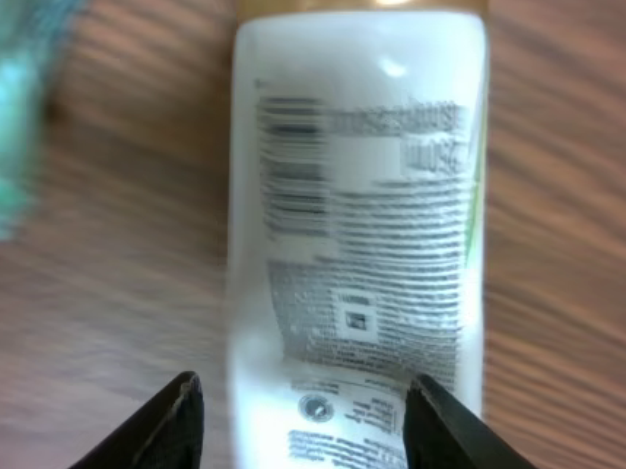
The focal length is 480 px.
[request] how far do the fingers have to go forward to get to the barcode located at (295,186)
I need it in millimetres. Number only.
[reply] 23
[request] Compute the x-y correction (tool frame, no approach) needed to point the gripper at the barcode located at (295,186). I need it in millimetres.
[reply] left: 1 / up: 37
